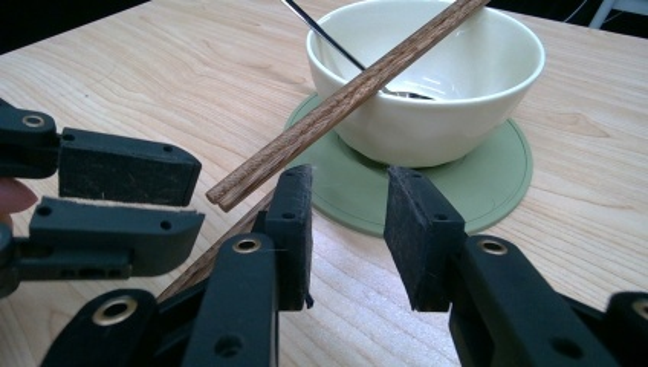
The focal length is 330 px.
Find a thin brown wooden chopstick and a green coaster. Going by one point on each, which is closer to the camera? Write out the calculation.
Thin brown wooden chopstick: at (295, 139), depth ≈ 11.2 cm
Green coaster: at (482, 181), depth ≈ 19.2 cm
Depths: 11.2 < 19.2
Closer: thin brown wooden chopstick
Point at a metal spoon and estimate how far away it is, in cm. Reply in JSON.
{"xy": [332, 42], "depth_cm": 18.8}
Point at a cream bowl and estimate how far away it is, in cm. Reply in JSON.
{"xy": [476, 72], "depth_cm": 20.9}
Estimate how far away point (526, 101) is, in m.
0.250
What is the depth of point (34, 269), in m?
0.076
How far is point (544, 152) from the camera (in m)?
0.212
